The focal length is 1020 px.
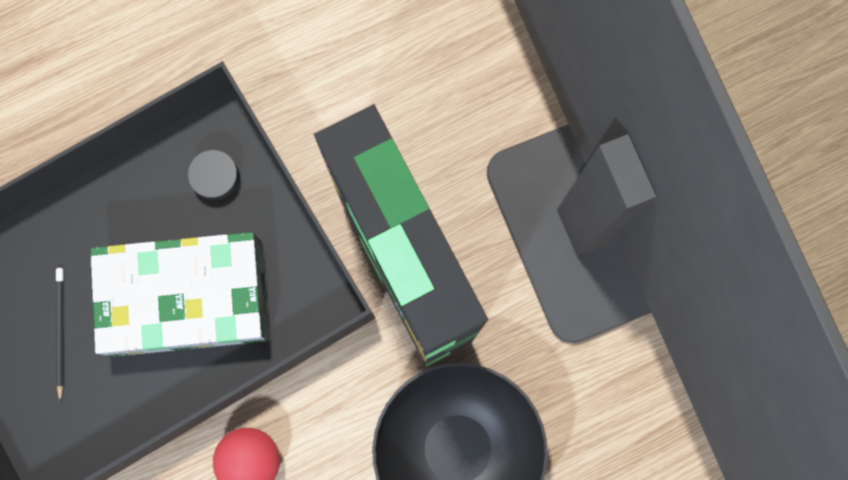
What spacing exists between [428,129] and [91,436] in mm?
477

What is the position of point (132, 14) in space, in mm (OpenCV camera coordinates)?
(-322, -249, 1131)

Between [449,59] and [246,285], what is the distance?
1.097 feet

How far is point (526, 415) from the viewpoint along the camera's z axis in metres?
1.022

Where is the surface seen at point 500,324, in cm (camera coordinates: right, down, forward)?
(8.0, 8.9, 107.5)

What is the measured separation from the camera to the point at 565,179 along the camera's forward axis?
1090mm

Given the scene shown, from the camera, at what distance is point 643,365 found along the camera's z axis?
1068 mm

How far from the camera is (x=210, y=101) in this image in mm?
1112

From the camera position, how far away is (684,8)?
63.0 cm

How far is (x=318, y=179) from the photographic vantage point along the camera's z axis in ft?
3.611

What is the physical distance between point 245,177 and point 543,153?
32.1 cm

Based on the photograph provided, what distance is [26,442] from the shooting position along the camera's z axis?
1053 mm

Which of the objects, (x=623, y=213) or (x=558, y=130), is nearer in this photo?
(x=623, y=213)

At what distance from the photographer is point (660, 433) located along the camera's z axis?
1057 mm

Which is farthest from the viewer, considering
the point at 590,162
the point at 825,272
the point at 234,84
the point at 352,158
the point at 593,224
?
the point at 825,272

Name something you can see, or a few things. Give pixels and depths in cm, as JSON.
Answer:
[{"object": "box", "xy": [401, 235], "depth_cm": 80.0}]

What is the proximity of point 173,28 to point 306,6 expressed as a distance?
5.84 inches

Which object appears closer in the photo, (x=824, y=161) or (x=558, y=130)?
(x=558, y=130)
